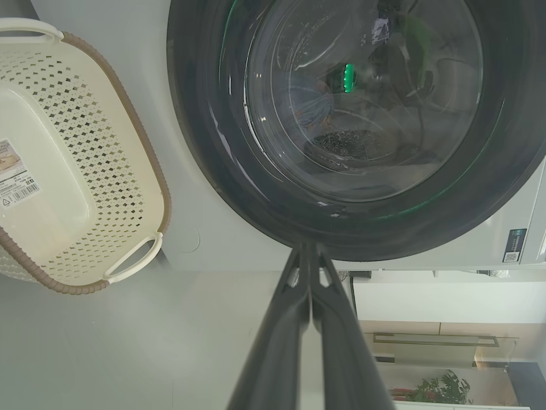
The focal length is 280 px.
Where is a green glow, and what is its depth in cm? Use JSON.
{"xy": [350, 66], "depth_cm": 38.1}
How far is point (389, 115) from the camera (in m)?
0.400
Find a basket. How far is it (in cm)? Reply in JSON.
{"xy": [54, 192], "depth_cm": 41.9}
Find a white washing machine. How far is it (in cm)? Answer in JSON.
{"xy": [387, 128], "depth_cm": 40.9}
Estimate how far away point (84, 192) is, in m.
0.427
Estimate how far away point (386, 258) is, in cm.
43.6
